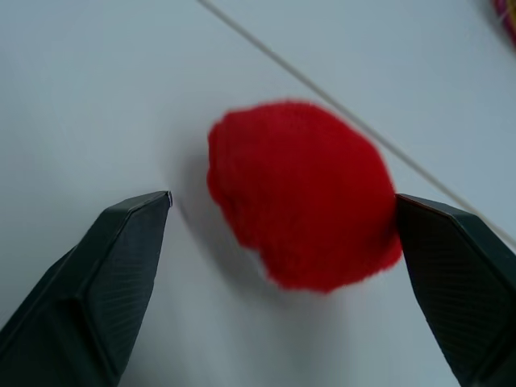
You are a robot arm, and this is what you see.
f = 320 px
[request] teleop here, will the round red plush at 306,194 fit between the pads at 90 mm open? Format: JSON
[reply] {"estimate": true}
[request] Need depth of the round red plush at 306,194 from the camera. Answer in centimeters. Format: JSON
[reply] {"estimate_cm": 8.6}
